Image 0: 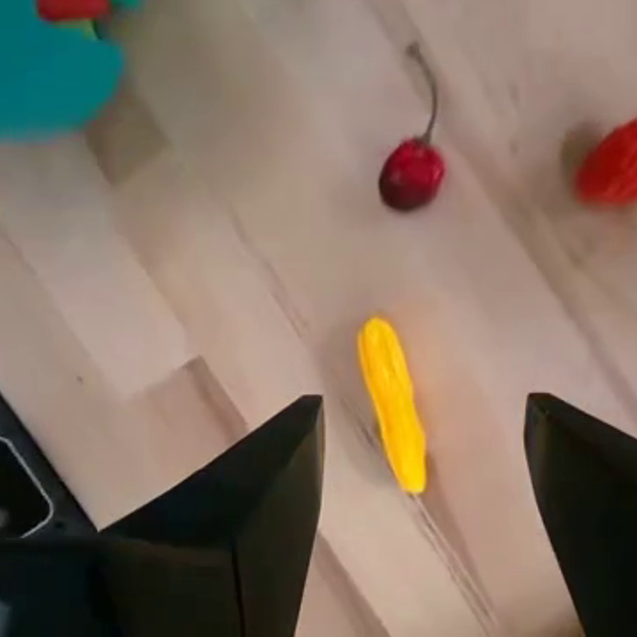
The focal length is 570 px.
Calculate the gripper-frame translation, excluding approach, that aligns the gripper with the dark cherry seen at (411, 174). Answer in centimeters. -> Left: 0.0cm; up: 3.5cm
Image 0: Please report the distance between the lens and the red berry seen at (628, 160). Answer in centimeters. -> 16.2cm
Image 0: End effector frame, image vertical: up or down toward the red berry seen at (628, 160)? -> Up
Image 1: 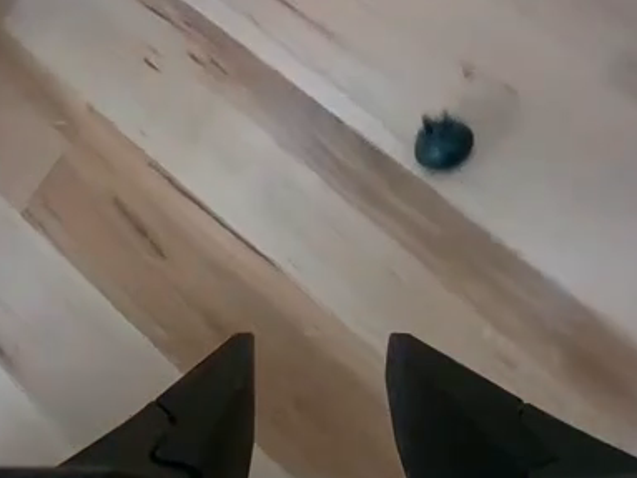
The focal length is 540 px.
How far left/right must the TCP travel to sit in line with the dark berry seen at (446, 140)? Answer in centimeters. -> Right: 3.2cm
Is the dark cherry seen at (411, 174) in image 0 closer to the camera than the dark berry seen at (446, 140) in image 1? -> No
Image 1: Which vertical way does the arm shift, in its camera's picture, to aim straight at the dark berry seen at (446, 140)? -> Up
